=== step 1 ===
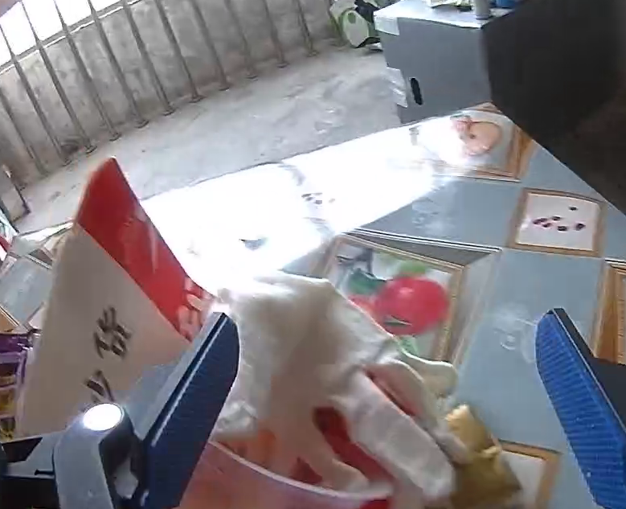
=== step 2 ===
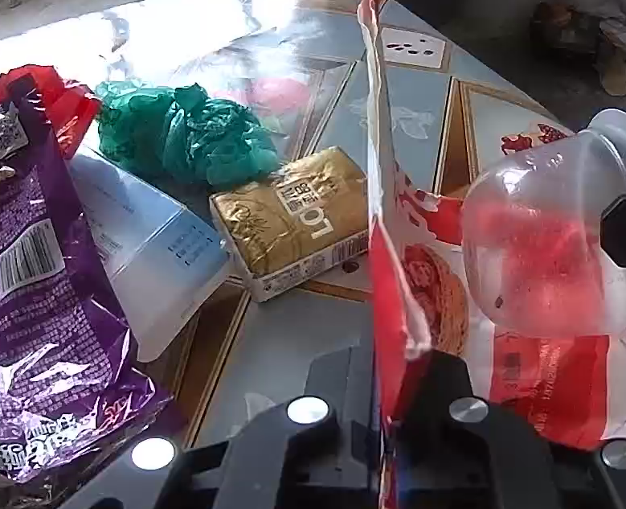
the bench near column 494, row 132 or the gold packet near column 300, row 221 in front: the gold packet
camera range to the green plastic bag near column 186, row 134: 25.0 cm
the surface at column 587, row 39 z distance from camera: 110.7 cm
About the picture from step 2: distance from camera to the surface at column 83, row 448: 15.1 cm
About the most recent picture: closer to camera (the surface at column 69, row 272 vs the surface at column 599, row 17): the surface at column 69, row 272
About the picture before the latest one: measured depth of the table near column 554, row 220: 34.1 cm
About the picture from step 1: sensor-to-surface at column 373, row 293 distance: 35.8 cm
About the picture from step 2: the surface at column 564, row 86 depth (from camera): 116.2 cm
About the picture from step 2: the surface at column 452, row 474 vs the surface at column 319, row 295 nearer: the surface at column 452, row 474
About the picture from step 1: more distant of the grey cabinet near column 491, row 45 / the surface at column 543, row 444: the grey cabinet near column 491, row 45
